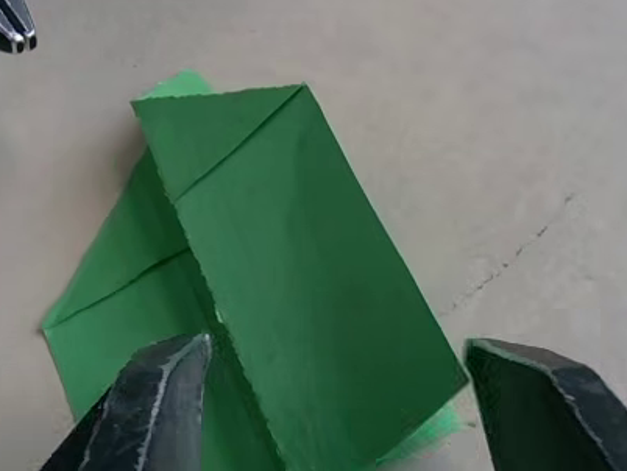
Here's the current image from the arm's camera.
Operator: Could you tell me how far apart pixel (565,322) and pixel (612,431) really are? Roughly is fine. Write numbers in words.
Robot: Six centimetres
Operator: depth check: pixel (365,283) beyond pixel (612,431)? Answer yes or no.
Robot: Yes
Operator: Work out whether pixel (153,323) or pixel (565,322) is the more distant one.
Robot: Pixel (153,323)
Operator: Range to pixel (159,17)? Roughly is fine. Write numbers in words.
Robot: Twenty-three centimetres
